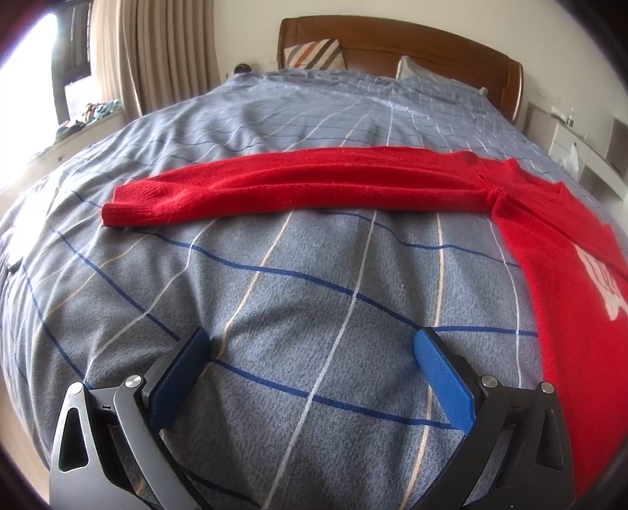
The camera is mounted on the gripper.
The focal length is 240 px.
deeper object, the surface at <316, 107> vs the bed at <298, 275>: surface at <316, 107>
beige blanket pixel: no beige blanket in view
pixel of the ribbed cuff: <126, 206>
